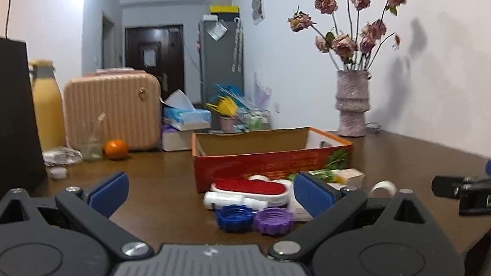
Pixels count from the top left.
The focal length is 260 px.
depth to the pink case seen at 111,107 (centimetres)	71.6
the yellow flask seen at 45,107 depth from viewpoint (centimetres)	69.4
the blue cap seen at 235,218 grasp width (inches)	2.1
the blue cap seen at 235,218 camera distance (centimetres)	34.1
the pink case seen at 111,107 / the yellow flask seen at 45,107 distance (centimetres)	23.2
